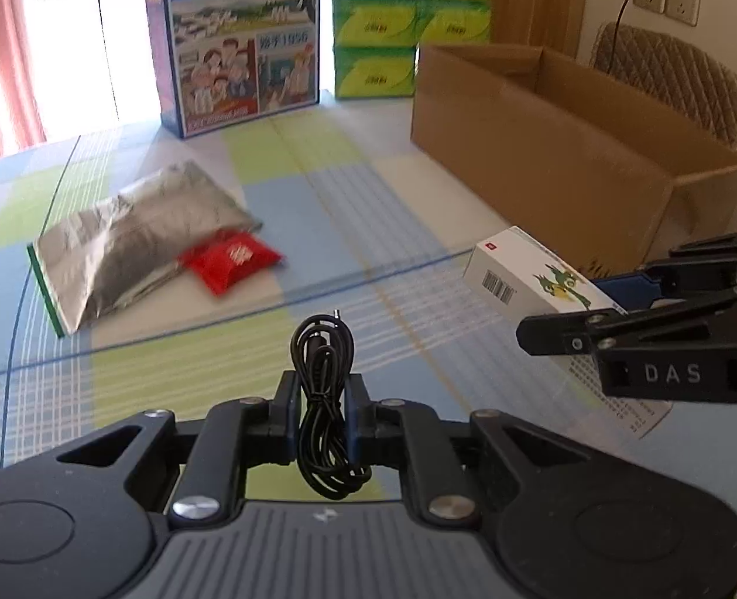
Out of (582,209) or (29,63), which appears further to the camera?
(29,63)

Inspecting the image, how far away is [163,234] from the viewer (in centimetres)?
30.1

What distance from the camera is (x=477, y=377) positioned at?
0.275 m

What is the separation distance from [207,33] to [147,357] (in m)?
0.401

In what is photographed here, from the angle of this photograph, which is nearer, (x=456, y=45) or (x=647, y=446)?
(x=647, y=446)

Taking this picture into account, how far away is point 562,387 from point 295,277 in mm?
211

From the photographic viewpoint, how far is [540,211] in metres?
0.358

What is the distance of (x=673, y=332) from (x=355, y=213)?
31.6 cm

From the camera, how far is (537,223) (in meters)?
0.366

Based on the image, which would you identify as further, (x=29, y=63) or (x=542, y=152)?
(x=29, y=63)

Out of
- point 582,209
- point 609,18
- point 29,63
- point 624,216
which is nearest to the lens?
point 624,216

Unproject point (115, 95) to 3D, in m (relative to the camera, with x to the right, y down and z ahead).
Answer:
(-0.912, -0.741, 1.269)

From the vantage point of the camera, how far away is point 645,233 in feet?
0.858

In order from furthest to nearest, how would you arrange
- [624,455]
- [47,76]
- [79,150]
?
[47,76], [79,150], [624,455]

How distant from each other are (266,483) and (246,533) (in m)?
0.174

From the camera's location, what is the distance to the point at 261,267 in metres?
0.328

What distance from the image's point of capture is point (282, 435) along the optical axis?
0.096 meters

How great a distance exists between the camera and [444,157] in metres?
0.469

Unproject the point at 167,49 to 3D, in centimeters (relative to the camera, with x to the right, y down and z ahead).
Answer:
(-23.3, -29.5, 41.4)

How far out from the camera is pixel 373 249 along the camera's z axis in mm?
364

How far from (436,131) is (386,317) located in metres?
0.260

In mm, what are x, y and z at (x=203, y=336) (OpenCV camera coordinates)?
(-112, 26, 282)

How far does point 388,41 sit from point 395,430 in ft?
2.090
